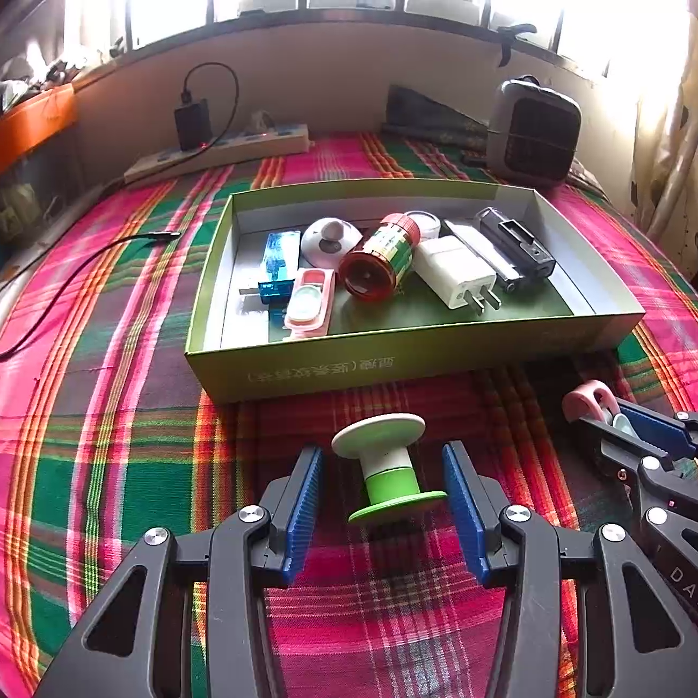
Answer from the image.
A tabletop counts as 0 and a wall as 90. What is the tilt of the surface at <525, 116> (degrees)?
84°
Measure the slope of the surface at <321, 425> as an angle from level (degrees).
0°
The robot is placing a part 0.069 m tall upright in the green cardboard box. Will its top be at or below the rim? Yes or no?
no
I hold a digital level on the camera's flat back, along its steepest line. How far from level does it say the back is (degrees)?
39°
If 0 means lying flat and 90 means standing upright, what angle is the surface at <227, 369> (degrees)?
88°
